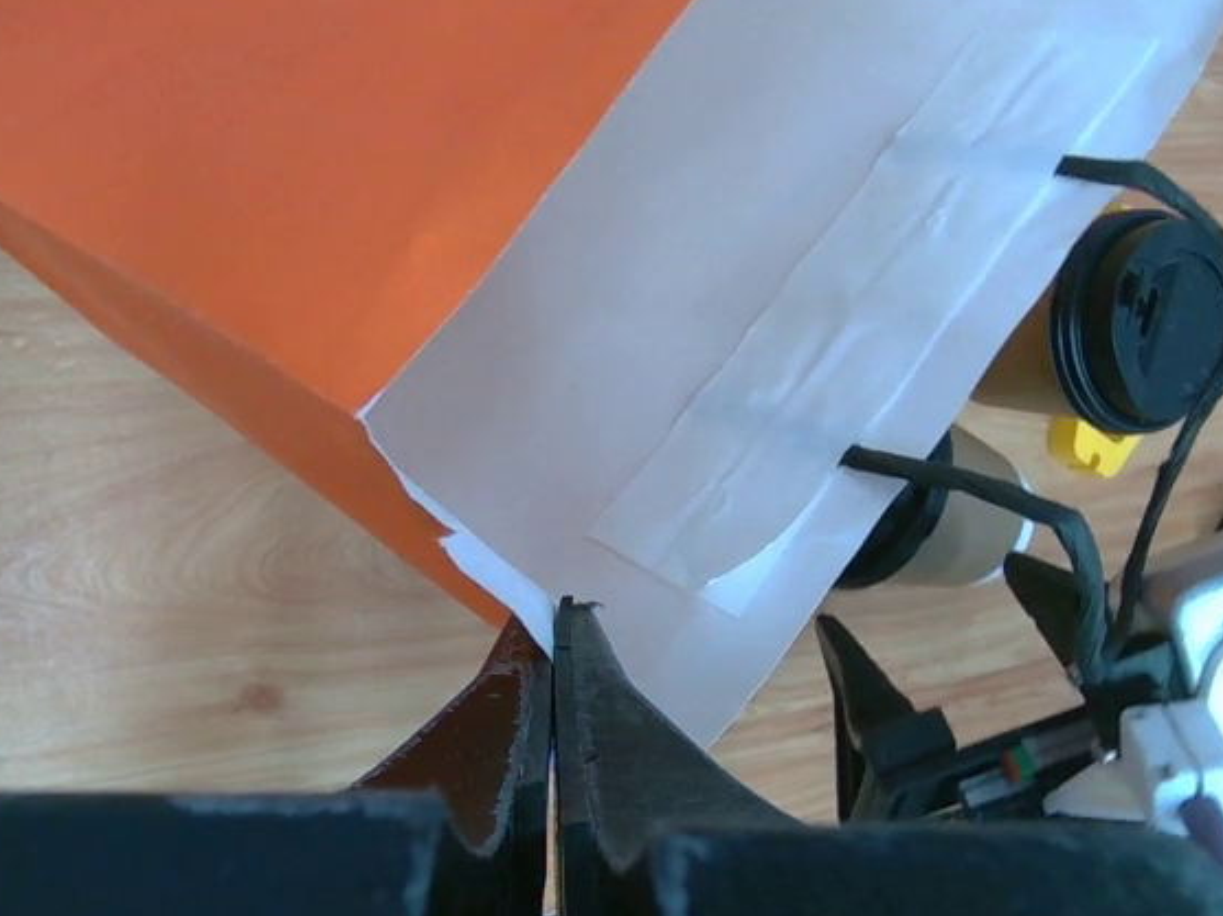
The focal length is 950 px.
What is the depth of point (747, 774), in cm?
43.7
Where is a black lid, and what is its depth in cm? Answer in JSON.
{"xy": [1145, 293], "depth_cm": 36.4}
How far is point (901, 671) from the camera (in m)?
0.465
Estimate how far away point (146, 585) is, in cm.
33.4
